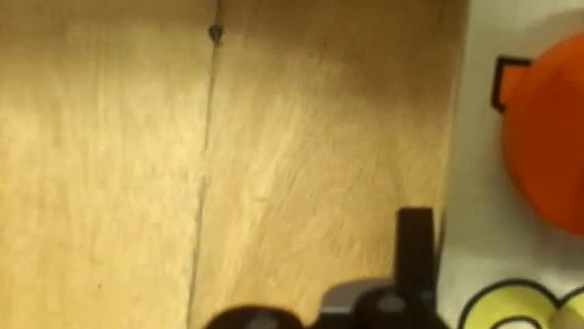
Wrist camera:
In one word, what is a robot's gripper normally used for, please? Grasping
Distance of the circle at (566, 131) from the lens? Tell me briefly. Roughly 134mm from the viewpoint.
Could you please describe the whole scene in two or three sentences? The camera looks down on a light wooden surface with a dark seam running along it and a small dark spot near the top. On the right is a pale surface with a rounded orange object and some yellow shapes with black outlines. Dark parts, probably belonging to the gripper, show at the bottom edge.
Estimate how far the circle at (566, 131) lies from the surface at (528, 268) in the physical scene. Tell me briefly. 31mm or so.
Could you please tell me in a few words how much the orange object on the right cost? Can't tell from the photo.
